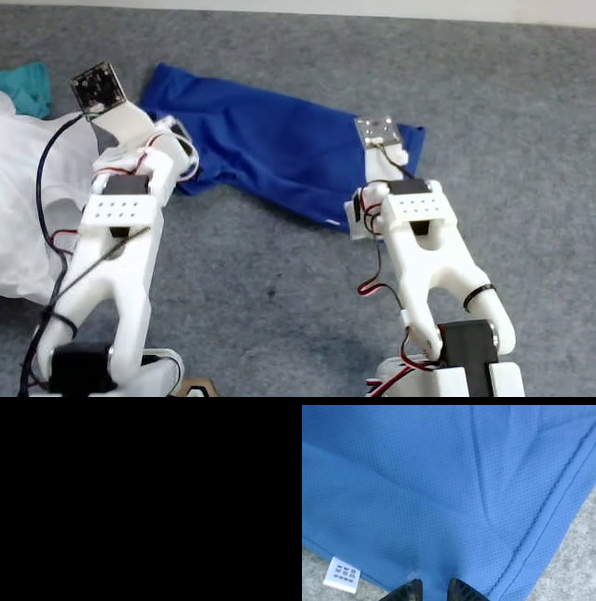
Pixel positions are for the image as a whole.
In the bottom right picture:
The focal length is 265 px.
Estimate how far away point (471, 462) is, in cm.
14.1
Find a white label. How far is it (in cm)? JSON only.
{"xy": [342, 574], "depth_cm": 14.5}
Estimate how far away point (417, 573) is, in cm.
14.8
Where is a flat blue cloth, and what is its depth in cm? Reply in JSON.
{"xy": [438, 484], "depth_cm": 14.3}
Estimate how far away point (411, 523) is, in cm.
14.4
